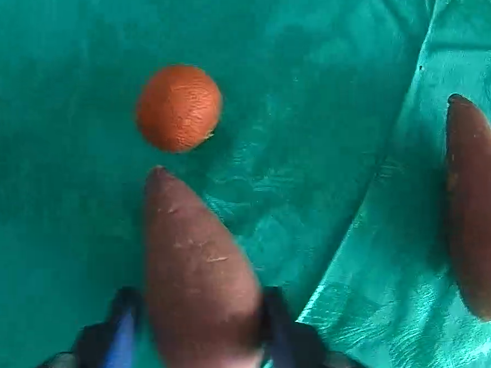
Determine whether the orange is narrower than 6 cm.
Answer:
yep
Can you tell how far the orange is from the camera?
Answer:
About 10.3 cm.
